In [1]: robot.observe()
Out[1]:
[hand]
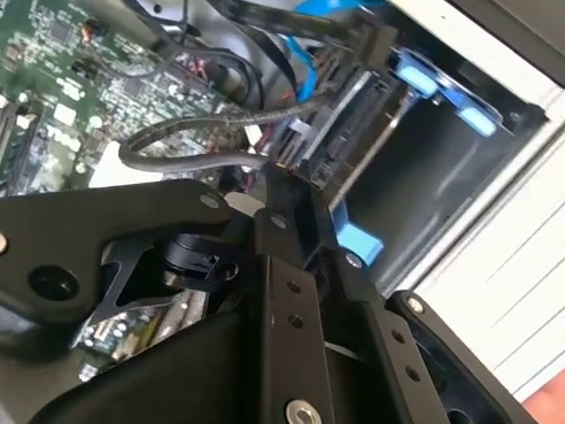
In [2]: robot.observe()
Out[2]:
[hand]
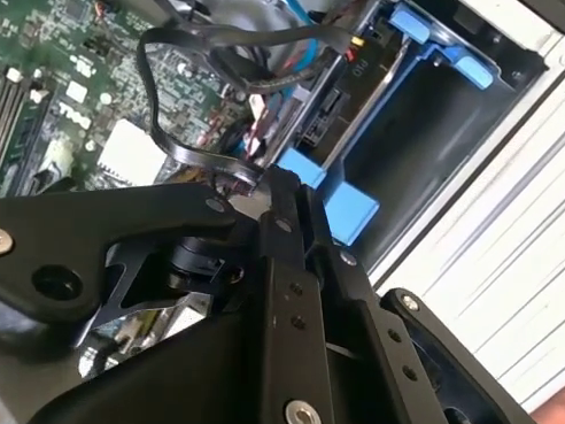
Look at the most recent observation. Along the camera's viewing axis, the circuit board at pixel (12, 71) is 323 mm out.
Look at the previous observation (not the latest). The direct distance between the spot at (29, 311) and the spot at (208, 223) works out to 46 mm.
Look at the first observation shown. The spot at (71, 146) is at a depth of 344 mm.
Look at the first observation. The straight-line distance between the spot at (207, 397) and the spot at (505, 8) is 159 mm.
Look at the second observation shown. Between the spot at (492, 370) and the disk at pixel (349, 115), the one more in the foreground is the disk at pixel (349, 115).
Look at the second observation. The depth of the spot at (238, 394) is 72 mm.
